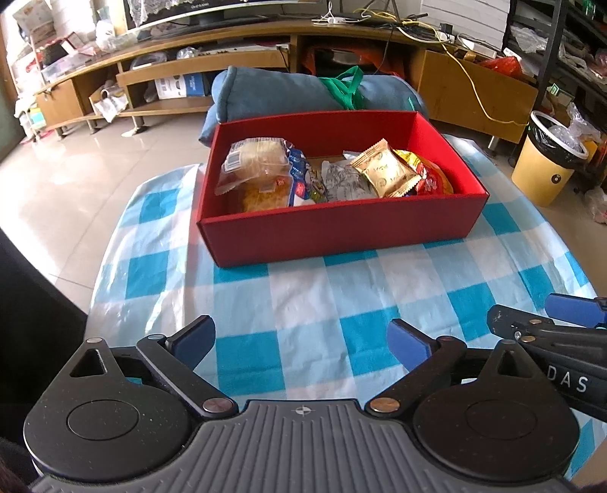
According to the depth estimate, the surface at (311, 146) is 14.3 inches from the camera.
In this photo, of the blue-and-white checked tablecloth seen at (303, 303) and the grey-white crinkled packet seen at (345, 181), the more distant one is the grey-white crinkled packet.
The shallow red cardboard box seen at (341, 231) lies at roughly 10.0 inches from the camera.
